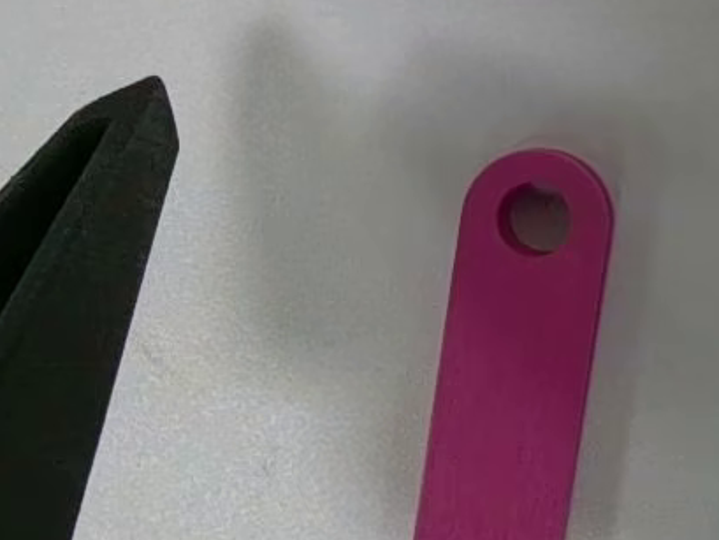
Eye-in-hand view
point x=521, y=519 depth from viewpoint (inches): 5.5
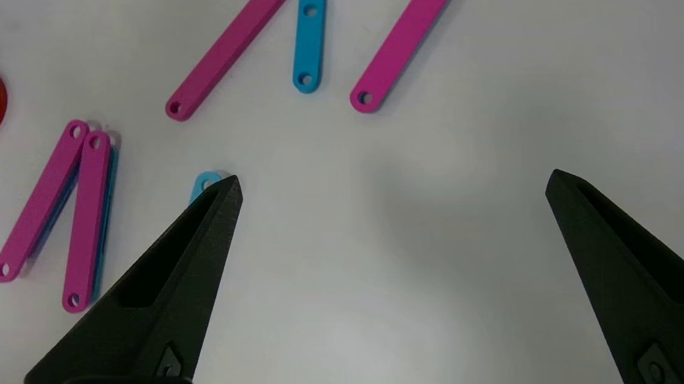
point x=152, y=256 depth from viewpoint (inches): 3.7
